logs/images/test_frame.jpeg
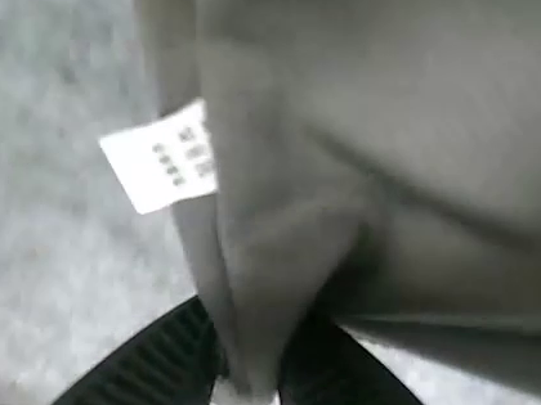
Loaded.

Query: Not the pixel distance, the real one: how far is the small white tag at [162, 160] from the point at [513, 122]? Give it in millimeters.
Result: 59
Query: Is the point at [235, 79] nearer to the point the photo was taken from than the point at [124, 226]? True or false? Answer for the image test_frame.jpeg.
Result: True.
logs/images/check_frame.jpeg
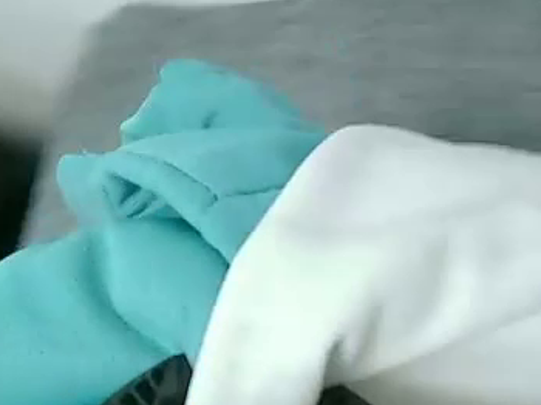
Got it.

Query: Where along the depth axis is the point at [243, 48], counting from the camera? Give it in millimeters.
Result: 525
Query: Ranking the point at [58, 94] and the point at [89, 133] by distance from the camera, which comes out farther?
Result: point at [58, 94]
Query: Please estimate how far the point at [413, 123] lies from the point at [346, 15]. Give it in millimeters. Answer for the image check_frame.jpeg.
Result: 109
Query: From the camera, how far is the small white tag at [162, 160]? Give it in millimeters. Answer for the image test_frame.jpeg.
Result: 105
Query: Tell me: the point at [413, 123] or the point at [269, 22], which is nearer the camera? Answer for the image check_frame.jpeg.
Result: point at [413, 123]
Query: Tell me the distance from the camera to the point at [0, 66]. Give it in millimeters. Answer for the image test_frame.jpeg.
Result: 98
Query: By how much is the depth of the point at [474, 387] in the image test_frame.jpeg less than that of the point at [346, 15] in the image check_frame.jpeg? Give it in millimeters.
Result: 357
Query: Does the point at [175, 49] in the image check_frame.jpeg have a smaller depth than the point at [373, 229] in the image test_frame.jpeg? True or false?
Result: False.
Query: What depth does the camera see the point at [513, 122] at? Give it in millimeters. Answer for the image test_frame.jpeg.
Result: 82
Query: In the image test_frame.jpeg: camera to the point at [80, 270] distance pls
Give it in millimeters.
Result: 136
